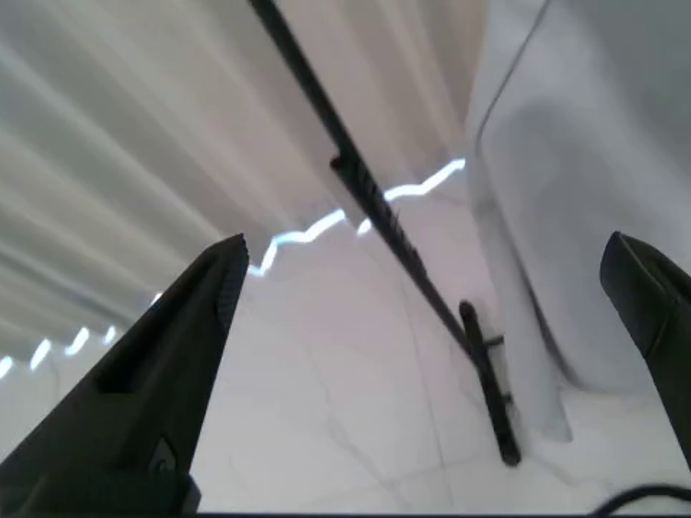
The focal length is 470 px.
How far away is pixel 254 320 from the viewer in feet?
4.906

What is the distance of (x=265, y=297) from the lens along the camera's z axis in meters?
1.530

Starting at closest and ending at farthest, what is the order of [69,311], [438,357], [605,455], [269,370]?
1. [605,455]
2. [438,357]
3. [269,370]
4. [69,311]

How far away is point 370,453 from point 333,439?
110mm

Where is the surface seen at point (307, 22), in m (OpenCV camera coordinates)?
(-0.087, -0.552, 1.096)

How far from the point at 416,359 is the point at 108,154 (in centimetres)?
95.1

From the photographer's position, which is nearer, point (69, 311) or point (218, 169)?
point (218, 169)

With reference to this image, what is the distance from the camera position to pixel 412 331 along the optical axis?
1.223 meters

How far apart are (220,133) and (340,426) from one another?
0.835m

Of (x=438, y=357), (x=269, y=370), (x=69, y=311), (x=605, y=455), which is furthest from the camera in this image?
(x=69, y=311)

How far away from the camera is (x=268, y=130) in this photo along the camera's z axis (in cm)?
128.7

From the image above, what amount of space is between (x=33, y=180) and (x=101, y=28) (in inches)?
18.26

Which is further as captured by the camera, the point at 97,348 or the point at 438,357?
the point at 97,348

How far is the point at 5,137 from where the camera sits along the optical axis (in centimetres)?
117.4

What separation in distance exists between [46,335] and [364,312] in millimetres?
1194

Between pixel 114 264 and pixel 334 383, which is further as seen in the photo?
pixel 114 264

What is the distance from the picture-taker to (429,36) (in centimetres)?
113.6

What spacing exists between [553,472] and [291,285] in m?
0.913

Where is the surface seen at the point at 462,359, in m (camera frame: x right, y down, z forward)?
(0.288, 0.246, 1.122)

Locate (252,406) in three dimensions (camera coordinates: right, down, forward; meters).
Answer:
(-0.256, 0.412, 1.322)

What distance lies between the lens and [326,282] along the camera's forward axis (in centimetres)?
145.2

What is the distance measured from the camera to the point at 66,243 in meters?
1.449

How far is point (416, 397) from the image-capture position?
1120 millimetres
